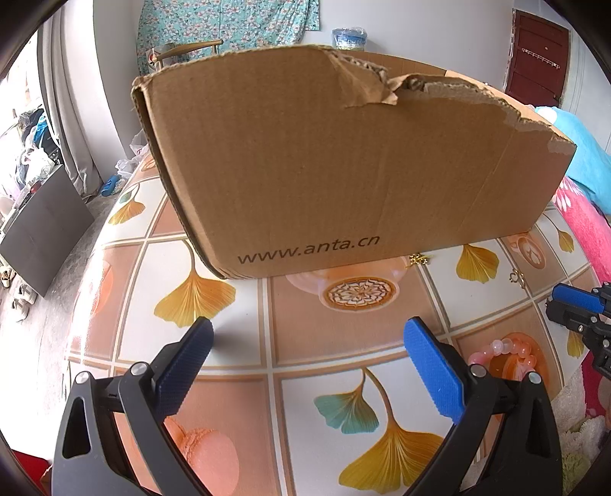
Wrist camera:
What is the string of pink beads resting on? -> The pink beads are resting on the tile-patterned tabletop.
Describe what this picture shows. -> A gripper with blue-padded fingers faces a worn cardboard box on a table patterned with ginkgo leaves, with small gold-coloured pieces and pink beads nearby and a room in the background.
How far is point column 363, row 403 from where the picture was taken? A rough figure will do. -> 9 cm
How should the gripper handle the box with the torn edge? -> Grip gently, away from the torn edge.
